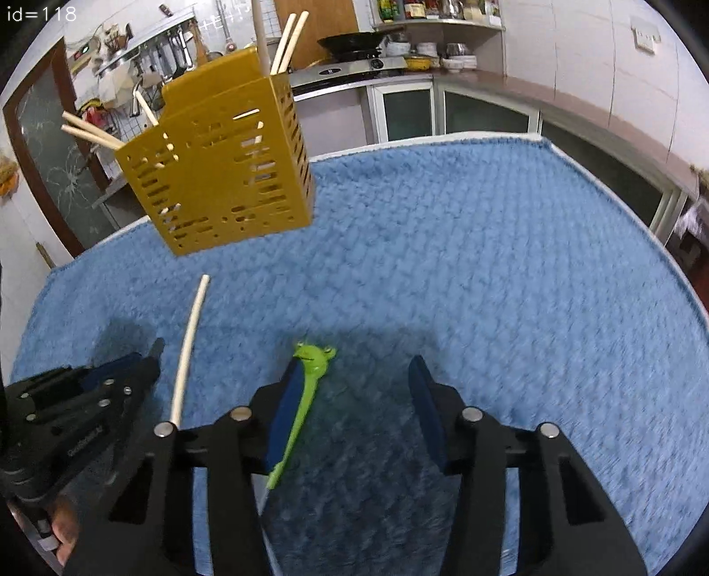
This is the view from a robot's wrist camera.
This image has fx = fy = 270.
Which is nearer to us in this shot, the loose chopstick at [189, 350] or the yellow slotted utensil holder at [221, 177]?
The loose chopstick
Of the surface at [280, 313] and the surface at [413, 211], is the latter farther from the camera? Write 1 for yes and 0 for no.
1
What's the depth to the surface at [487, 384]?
120 mm
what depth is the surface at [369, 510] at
91 mm
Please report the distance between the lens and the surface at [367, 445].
111 mm
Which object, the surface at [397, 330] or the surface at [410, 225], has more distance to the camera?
The surface at [410, 225]
